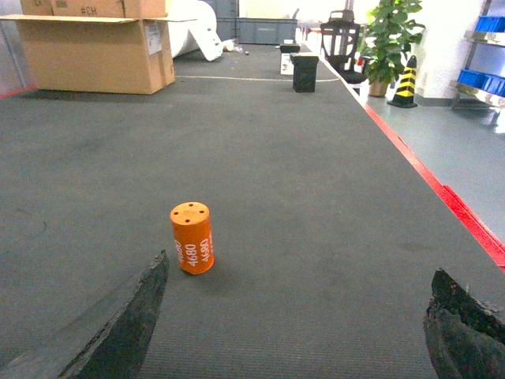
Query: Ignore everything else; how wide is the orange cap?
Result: ~1.7 in
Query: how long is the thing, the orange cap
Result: ~3.5 in
